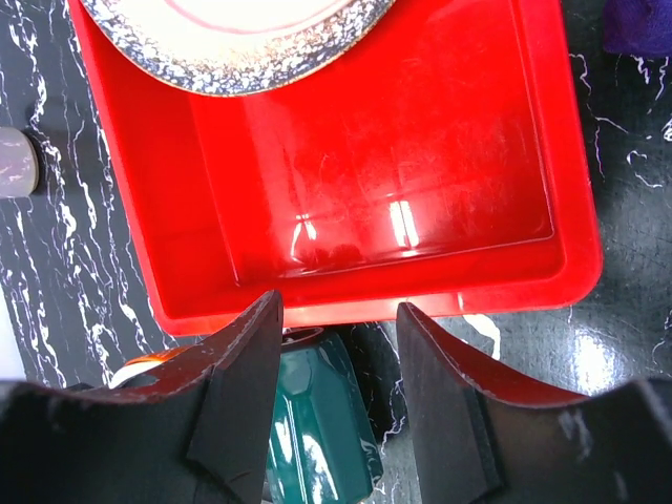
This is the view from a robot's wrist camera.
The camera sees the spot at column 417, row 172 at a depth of 26.6 centimeters.
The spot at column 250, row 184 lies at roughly 33.5 centimeters from the camera.
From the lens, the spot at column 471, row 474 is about 6.5 centimeters away.
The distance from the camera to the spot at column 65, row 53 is 43.2 centimeters.
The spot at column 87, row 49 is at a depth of 29.1 centimeters.
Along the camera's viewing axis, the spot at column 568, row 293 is 16.8 centimeters out.
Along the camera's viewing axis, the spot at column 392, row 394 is 31.3 centimeters out.
